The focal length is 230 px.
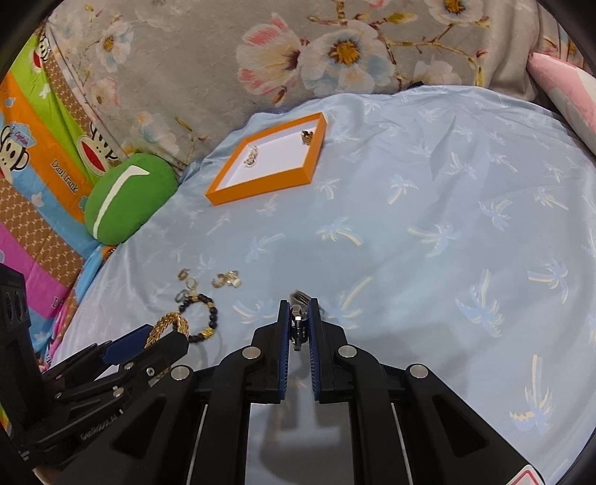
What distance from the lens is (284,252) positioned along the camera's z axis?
0.799 feet

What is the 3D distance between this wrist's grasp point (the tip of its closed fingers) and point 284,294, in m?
0.075

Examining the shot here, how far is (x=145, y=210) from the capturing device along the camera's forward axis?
0.566 metres

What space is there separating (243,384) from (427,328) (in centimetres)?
12.5

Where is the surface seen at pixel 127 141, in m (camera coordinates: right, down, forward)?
(-0.615, -0.389, 0.588)

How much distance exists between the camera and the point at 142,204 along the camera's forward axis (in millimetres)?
562

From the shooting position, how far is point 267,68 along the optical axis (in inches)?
16.35

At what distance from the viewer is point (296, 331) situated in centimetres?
11.7

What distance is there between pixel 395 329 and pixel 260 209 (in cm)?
25.1

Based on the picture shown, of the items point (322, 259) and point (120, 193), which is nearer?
point (322, 259)

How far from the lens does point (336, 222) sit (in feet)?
0.806

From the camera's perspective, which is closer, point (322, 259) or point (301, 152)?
point (322, 259)

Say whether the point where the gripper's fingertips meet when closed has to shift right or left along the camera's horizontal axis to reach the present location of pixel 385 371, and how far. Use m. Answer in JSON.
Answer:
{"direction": "right", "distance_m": 0.029}

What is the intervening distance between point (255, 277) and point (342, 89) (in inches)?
19.33

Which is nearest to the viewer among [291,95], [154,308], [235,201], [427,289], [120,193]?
[427,289]

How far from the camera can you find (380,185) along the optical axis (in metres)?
0.260

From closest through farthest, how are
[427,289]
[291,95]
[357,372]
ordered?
[357,372] → [427,289] → [291,95]

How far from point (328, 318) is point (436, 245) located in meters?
0.110

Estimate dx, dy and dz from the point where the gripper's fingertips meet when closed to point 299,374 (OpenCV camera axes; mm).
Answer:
(-1, 49, 16)

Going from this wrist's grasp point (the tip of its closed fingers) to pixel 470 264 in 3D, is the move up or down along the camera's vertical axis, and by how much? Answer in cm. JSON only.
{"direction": "up", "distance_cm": 2.6}

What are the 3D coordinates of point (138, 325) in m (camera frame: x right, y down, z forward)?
(-0.225, 0.104, 0.252)

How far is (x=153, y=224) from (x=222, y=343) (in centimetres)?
46.8

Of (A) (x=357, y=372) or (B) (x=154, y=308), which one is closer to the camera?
(A) (x=357, y=372)

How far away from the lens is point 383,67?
15.18 inches

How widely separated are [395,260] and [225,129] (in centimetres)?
59.7

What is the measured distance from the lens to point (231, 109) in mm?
518

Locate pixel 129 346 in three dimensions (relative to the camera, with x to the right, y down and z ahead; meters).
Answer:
(-0.142, 0.080, 0.143)
